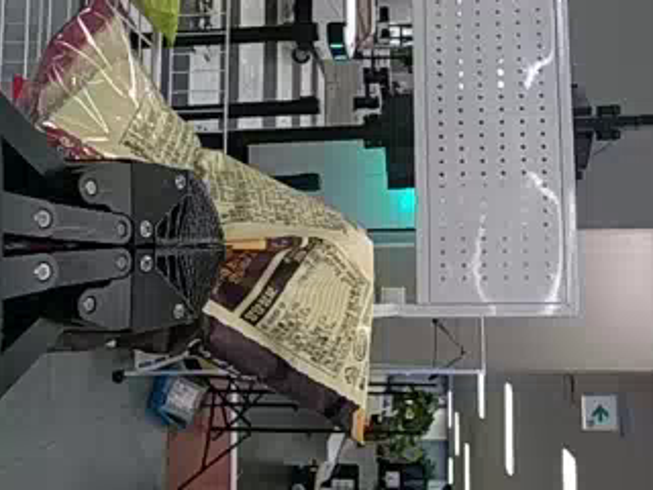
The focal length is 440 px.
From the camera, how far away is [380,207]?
2240mm

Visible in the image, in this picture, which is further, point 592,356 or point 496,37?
point 592,356

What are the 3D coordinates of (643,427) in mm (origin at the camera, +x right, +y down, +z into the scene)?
(1873, 1083, 2424)

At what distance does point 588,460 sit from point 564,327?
166.0 cm

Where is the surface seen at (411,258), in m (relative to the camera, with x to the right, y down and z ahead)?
(0.423, 0.066, 2.173)

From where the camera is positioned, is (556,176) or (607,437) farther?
(607,437)

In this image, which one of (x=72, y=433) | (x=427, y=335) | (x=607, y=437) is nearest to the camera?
(x=72, y=433)

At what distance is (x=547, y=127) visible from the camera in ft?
1.690

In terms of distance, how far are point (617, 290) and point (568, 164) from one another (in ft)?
6.113

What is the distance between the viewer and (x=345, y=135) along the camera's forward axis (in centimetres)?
148.6

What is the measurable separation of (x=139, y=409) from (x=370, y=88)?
836.3 cm

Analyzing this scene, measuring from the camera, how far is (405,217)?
222.3 cm

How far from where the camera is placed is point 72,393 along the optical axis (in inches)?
70.91

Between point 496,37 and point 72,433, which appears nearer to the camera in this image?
point 496,37

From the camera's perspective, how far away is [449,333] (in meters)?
2.096

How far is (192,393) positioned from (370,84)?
8.246 metres

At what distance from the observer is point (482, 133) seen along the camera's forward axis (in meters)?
0.529

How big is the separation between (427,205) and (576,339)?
1.878m

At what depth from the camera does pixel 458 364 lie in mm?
2058

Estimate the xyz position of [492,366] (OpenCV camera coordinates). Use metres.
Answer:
(0.798, 0.583, 2.053)

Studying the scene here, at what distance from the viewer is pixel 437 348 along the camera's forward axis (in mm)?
2102

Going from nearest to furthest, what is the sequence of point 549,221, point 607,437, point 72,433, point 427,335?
point 549,221, point 72,433, point 427,335, point 607,437

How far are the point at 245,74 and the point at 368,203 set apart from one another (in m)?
1.919
